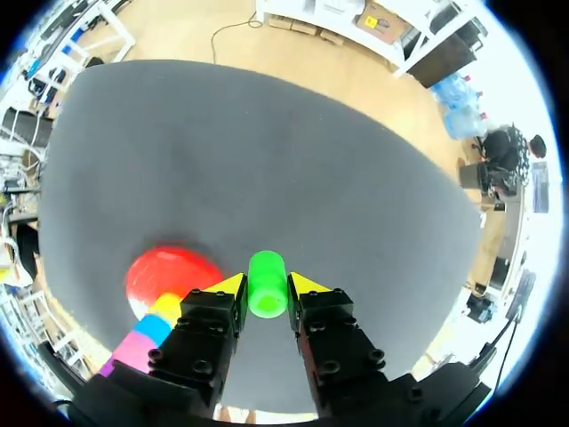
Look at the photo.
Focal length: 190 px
What distance separates the spot at pixel (310, 87) from the camera? Roughly is fine. Use a full sentence.

Measured from the camera, the spot at pixel (310, 87) is 919 millimeters away.

The spot at pixel (134, 297) vs the green cylinder seen at (265, 284): is the first one farther from the camera?

Yes

What's the camera's distance to the spot at pixel (149, 205)? Roughly is fine. Use a full sentence.

The spot at pixel (149, 205) appears at a camera distance of 218 millimeters.

Need depth of the spot at pixel (166, 244) from the camera. Roughly is fine. Use a full sentence.

From the lens, the spot at pixel (166, 244) is about 224 millimeters away.

what depth is the spot at pixel (305, 178) at
Roughly is fine. Use a full sentence.

In this image, the depth of the spot at pixel (305, 178) is roughly 228 millimeters.

Please tell me the depth of the spot at pixel (210, 95) as seen from the camera. Roughly is fine. Use a full sentence.

The depth of the spot at pixel (210, 95) is 212 millimeters.

Depth of the spot at pixel (132, 165) from the viewer? Roughly is fine. Use a full sentence.

By my estimate, the spot at pixel (132, 165) is 212 millimeters from the camera.

What's the spatial distance between the green cylinder seen at (265, 284) and the spot at pixel (132, 165)? Roughly is fine. Use a full sentence.

The real-world distance between the green cylinder seen at (265, 284) and the spot at pixel (132, 165) is approximately 251 millimeters.

